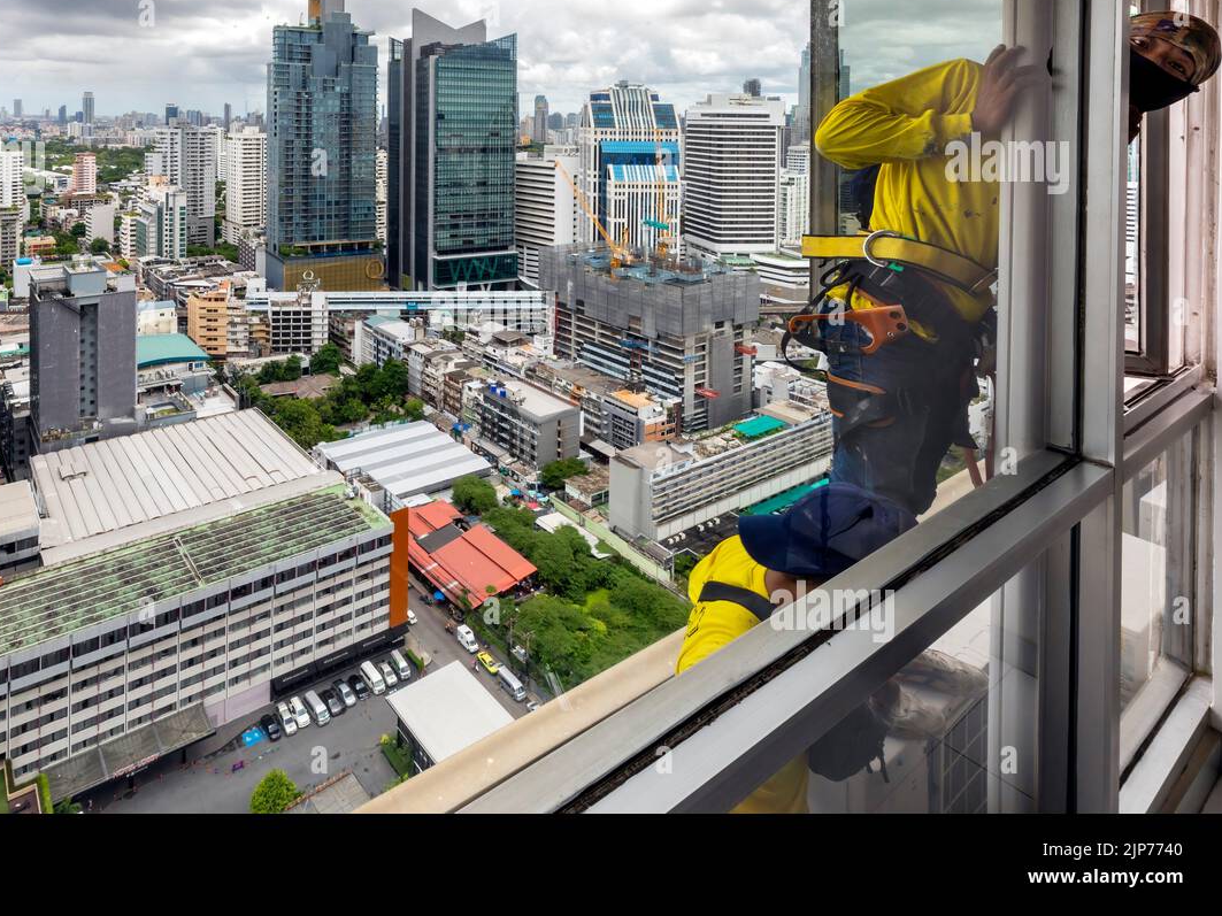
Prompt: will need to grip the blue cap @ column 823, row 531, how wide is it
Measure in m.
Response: roughly 0.16 metres

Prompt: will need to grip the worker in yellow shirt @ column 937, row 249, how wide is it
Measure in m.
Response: roughly 0.47 metres

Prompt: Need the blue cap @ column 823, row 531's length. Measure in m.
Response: roughly 0.31 metres

